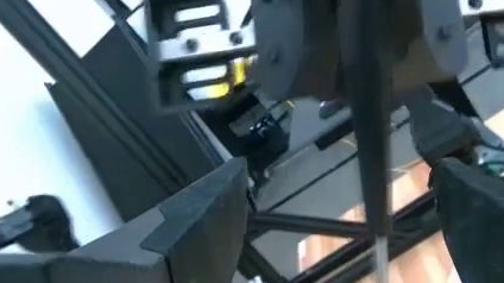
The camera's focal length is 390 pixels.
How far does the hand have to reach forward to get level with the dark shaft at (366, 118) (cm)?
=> 0.7
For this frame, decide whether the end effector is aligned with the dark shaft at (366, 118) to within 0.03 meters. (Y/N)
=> Y
